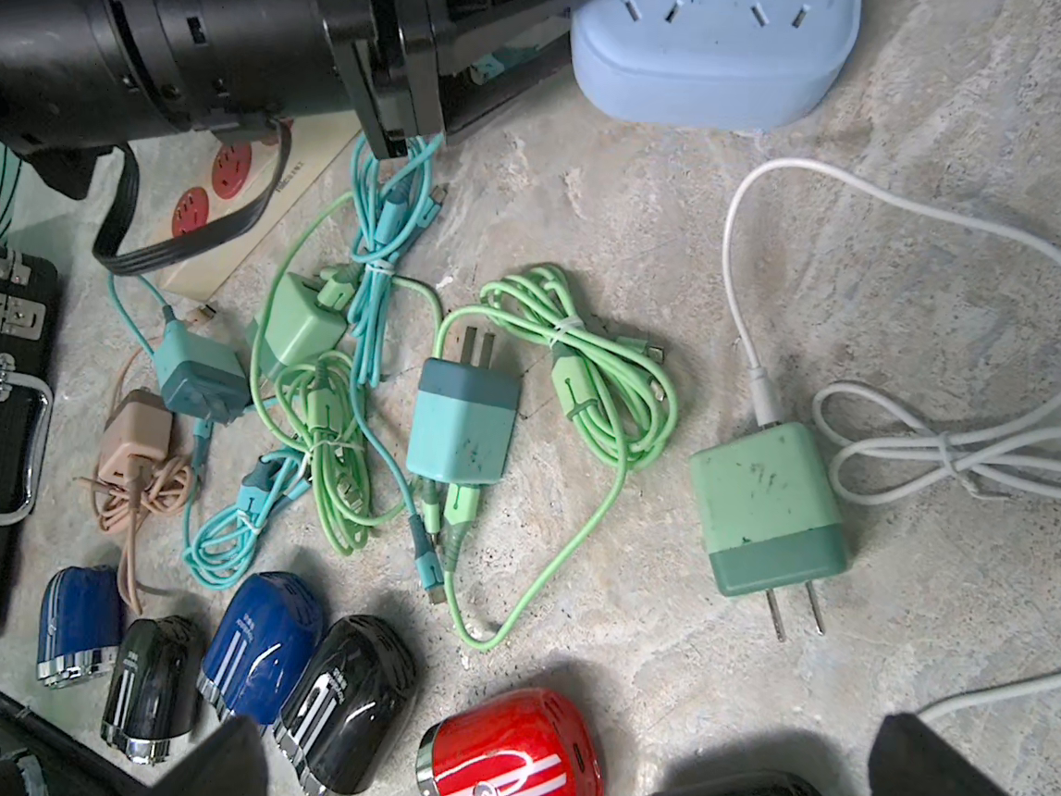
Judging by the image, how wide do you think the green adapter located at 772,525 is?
~42 millimeters
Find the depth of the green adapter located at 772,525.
~199 millimeters
